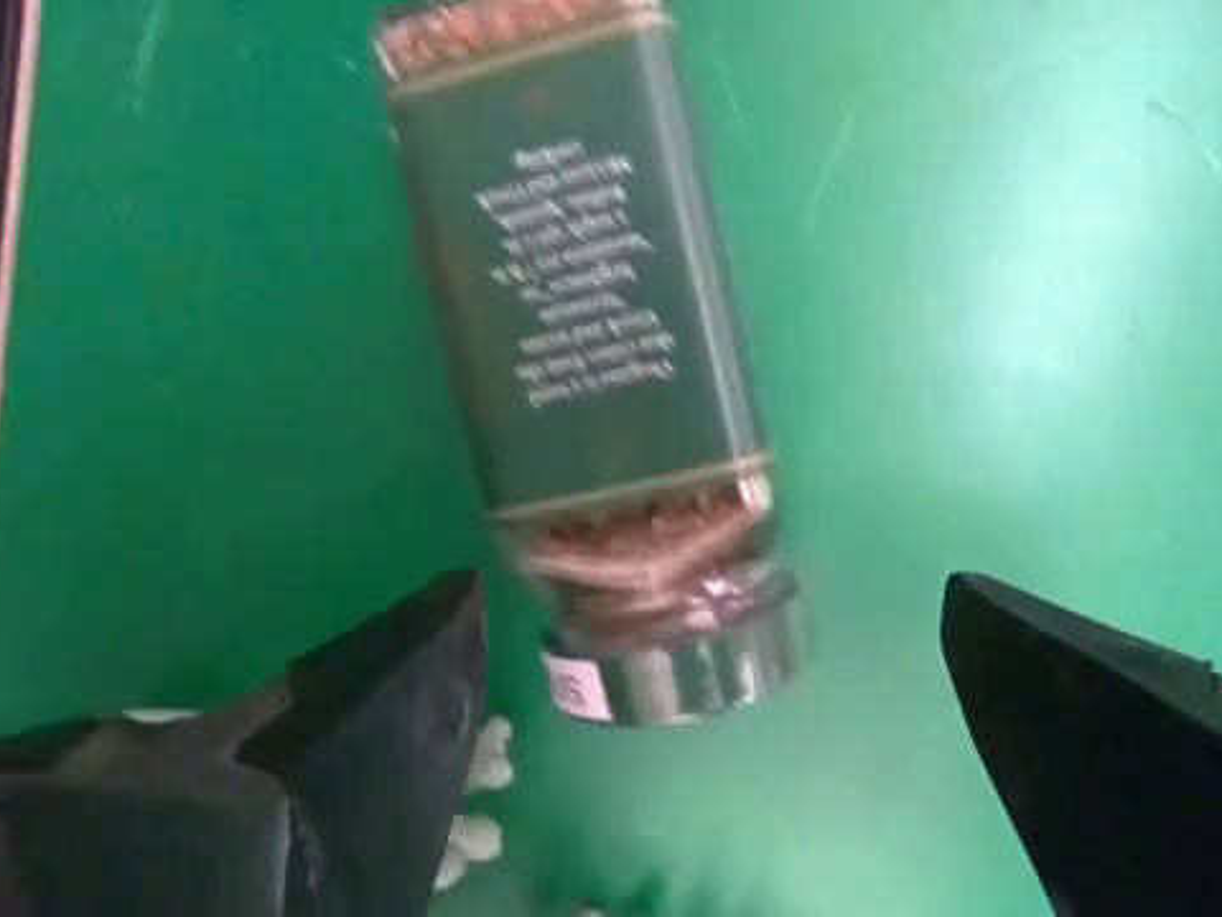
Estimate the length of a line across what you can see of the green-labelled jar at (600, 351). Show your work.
Physical size ≈ 3.9 cm
Edge pixels: (460, 383), (733, 321)
Size in the image = √((733 − 460)² + (383 − 321)²) = 280 px
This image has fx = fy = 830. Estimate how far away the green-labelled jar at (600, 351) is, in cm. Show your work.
Depth = focal length × physical size / size in the image = 830 × 3.9 / 280 = 11.6 cm
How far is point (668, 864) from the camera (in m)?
0.170
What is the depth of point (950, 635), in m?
0.106
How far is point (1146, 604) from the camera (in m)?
0.151
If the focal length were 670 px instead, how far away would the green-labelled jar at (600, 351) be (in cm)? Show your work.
Depth = focal length × physical size / size in the image = 670 × 3.9 / 280 = 9.3 cm
